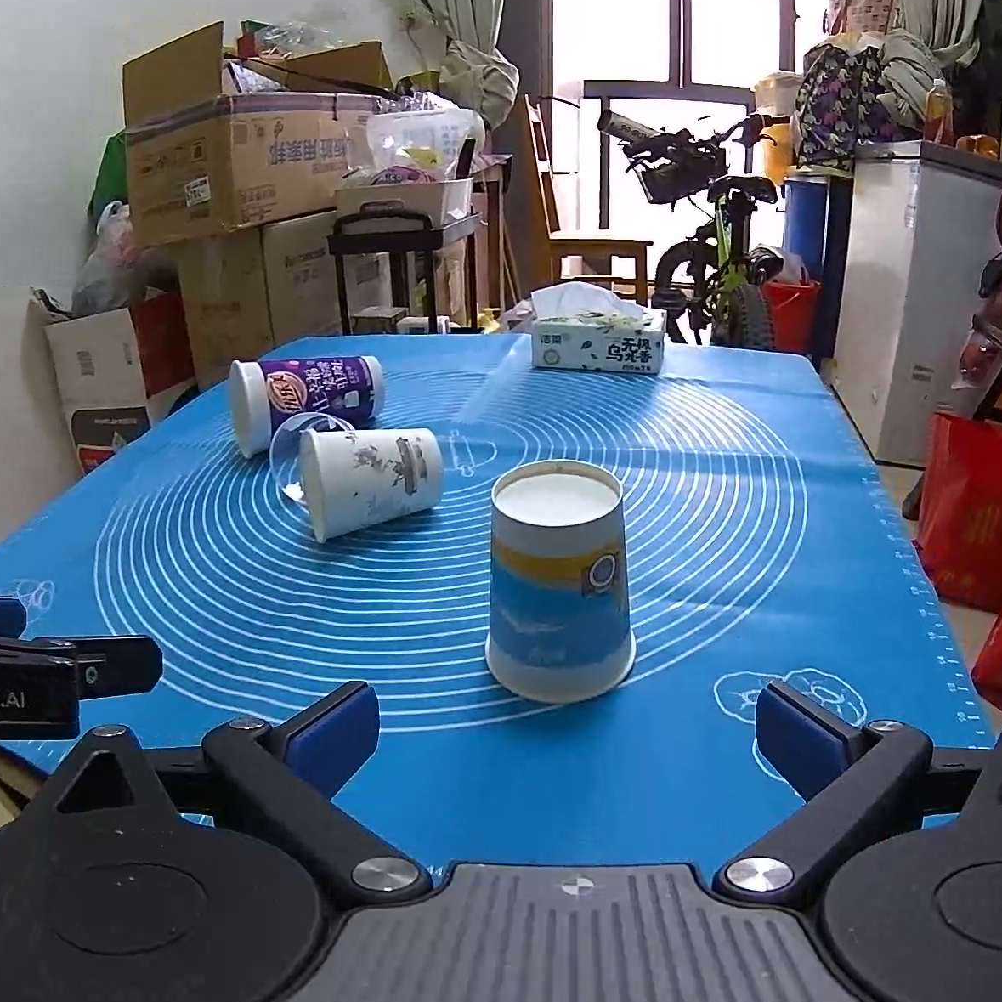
How wide does the hand have to open to take the white tissue box at <619, 344> (cm)? Return JSON.

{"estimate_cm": 5.6}

What's the span of the white tissue box at <619, 344> along its longest direction (cm)? Return JSON.

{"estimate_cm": 13.4}

